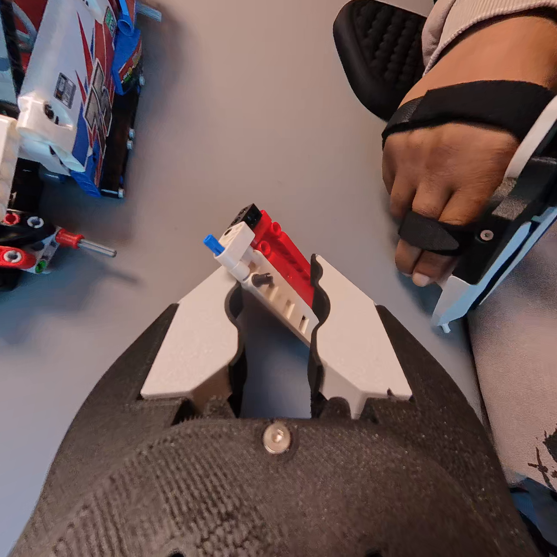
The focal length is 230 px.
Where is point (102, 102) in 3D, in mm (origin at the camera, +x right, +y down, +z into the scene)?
(-89, -89, 118)

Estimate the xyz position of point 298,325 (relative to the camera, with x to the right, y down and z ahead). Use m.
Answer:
(0.010, 0.025, 0.123)

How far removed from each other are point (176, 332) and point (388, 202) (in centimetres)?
21.8

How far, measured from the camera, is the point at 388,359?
72mm

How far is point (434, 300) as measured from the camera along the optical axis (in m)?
0.22

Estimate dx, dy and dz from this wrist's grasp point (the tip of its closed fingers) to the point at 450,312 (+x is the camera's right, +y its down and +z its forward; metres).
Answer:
(0.126, 0.039, 0.019)

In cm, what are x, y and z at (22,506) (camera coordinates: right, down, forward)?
(-10.9, 9.7, 10.0)

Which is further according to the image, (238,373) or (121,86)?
(121,86)

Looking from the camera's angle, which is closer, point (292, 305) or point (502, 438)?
point (292, 305)

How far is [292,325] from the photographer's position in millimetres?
120

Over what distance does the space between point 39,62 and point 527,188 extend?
0.21 m

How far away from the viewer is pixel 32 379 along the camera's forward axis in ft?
0.35

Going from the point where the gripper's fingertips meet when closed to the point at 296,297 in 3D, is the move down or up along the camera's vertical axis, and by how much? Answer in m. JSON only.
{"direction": "down", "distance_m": 0.025}

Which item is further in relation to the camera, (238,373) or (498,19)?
(498,19)

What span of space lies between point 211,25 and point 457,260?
0.25m

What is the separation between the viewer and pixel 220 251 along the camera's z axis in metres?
0.10

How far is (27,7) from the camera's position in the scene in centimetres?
9.5

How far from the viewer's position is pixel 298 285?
0.432 ft

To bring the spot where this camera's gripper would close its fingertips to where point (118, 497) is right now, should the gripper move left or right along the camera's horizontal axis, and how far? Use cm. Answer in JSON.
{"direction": "left", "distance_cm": 2.9}

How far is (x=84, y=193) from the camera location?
0.13 metres

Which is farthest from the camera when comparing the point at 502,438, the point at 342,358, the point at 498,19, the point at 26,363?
the point at 502,438

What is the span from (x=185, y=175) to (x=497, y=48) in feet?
0.64

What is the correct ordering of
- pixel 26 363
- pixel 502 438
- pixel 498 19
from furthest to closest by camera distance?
pixel 502 438, pixel 498 19, pixel 26 363

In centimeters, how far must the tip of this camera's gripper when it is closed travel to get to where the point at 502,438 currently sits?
22.5

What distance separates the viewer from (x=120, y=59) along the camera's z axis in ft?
0.42

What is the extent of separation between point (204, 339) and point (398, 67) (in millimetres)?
311
